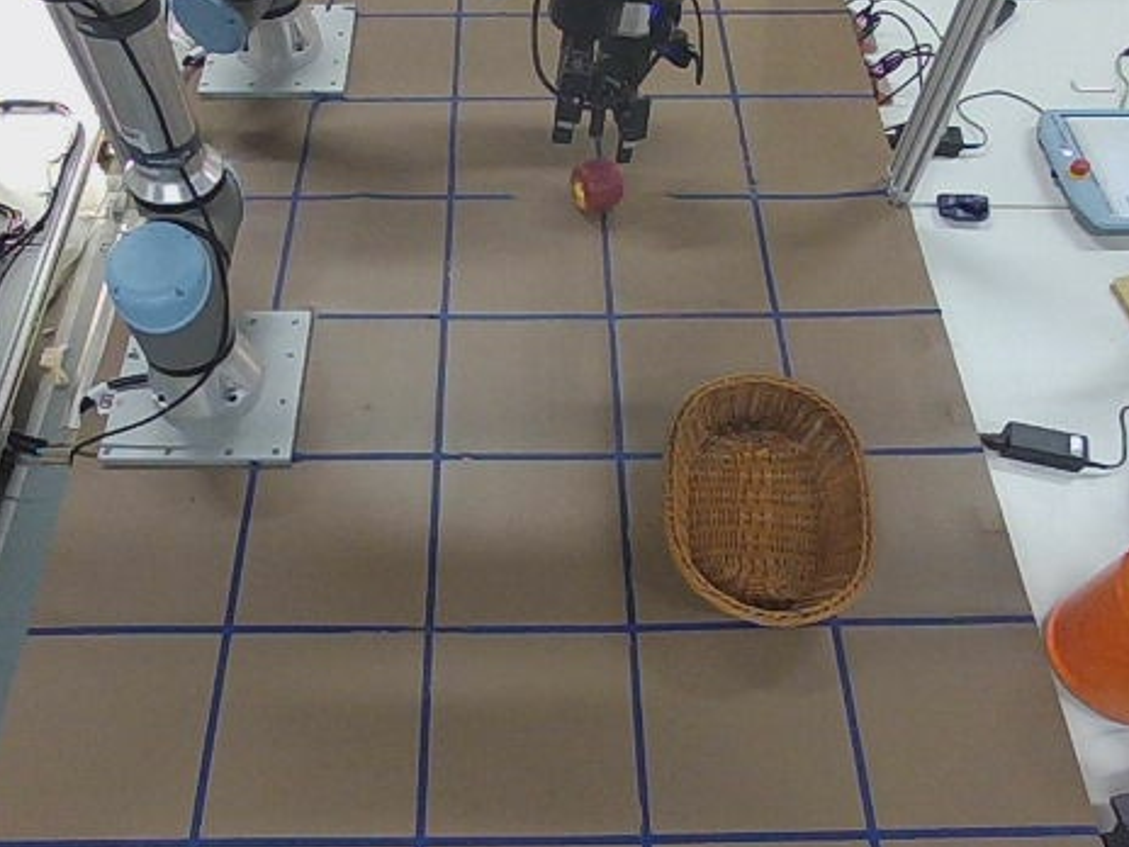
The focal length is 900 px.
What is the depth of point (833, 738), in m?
1.00
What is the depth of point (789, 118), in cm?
151.6
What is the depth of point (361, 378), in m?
1.25
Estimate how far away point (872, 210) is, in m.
1.40
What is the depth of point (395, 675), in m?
1.03
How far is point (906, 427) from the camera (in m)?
1.20
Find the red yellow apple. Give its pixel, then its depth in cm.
(594, 183), 134.3 cm
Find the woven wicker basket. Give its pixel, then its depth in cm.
(770, 500), 112.6 cm
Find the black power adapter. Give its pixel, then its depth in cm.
(1015, 439), 126.3 cm
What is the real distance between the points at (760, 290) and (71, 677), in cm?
104.8
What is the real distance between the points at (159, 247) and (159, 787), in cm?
60.8
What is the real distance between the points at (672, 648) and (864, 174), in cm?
88.0
